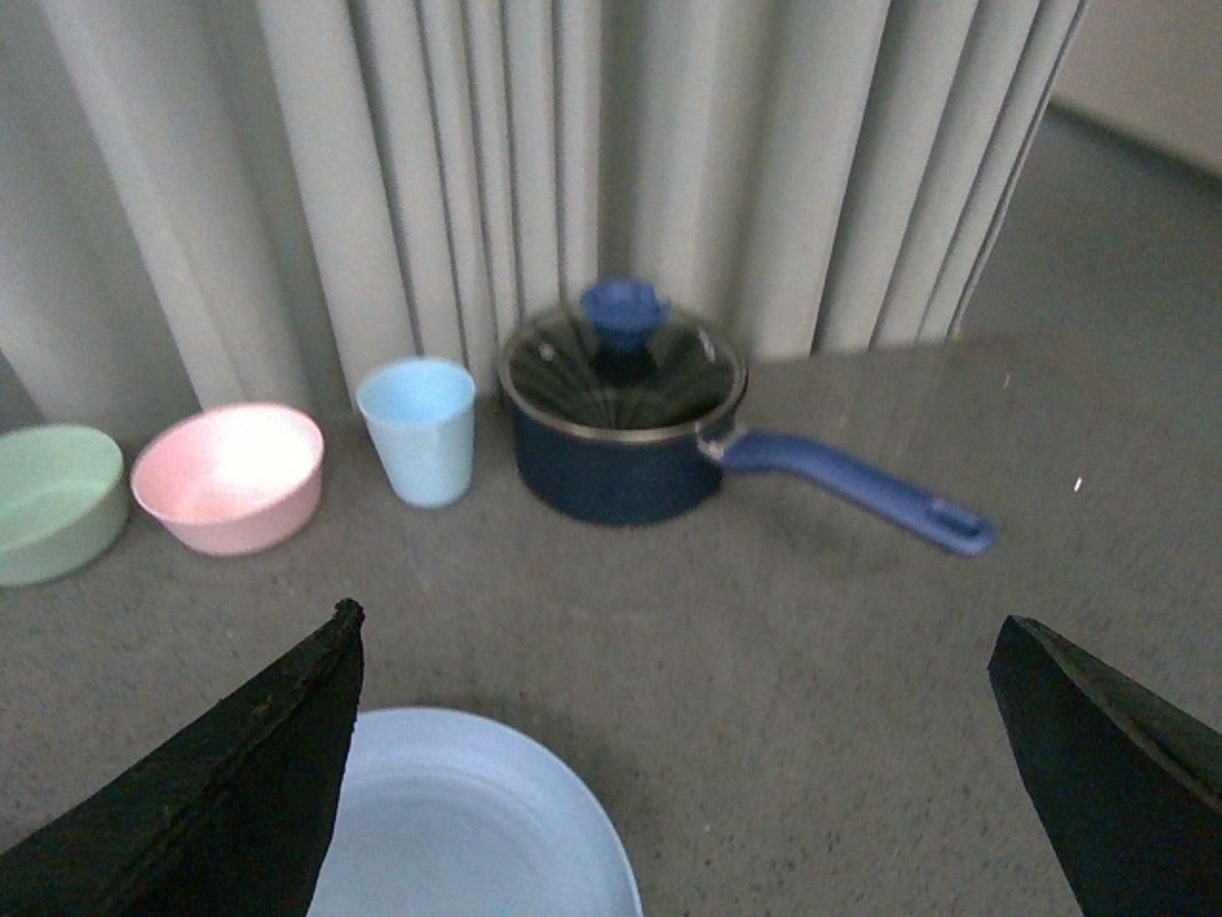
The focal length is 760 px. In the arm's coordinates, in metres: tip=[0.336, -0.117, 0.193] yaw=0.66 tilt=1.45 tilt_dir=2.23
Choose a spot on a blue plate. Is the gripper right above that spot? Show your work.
Blue plate: pixel (468, 822)
Spot straight below the gripper: below the picture
Offset right in the picture ~ -0.080 m
Offset up in the picture ~ 0.124 m
Picture right, in the arm's axes = (cos(yaw), sin(yaw)) = (cos(0.66), sin(0.66)) = (0.790, 0.613)
Picture up, in the arm's axes = (-sin(yaw), cos(yaw)) = (-0.613, 0.790)
Move = offset right * picture right + offset up * picture up = -0.080 * (0.790, 0.613) + 0.124 * (-0.613, 0.790) = (-0.139, 0.049) m
New position = tip + move = (0.336, -0.117) + (-0.139, 0.049) = (0.197, -0.068) m
Distance to move = sqrt((-0.139)**2 + 0.049**2) = 0.147 m
Lined up (within 0.02 m)? 0.147 >= 0.02, so no
